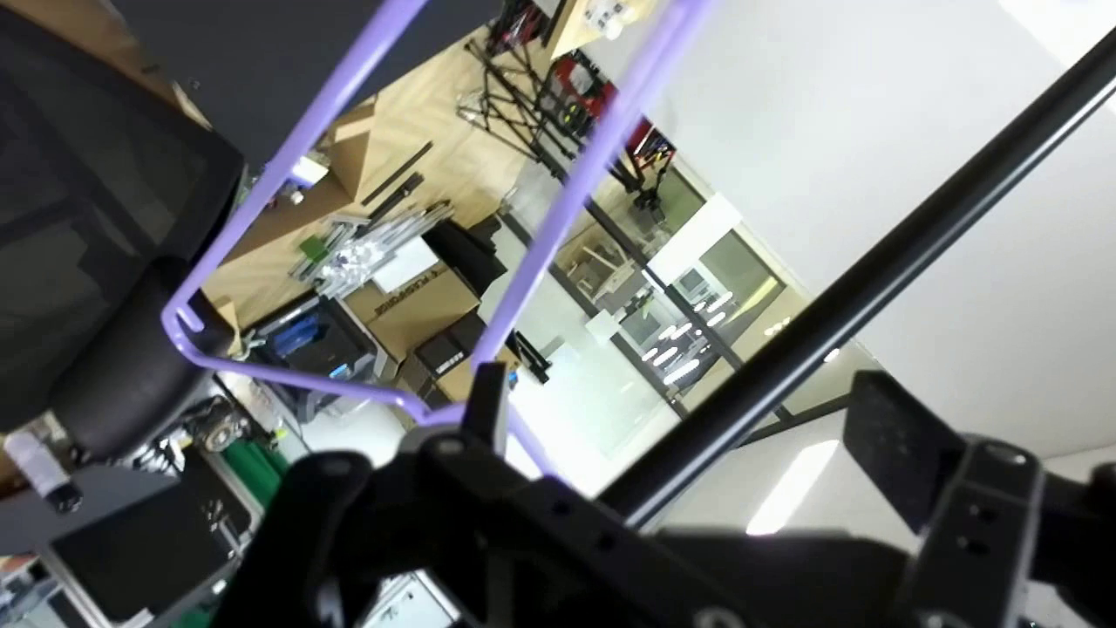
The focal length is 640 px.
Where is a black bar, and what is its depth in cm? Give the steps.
Location: (829, 318)
Edge pixels: (855, 262), (890, 301)
Apparent size = sqrt((890 - 855)^2 + (301 - 262)^2) = 52 px
Real size: about 2.2 cm
Depth = focal length * real size / apparent size = 640 * 2.2 / 52 = 27.1 cm
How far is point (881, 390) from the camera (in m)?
0.145
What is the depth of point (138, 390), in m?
0.785
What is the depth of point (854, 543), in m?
0.094
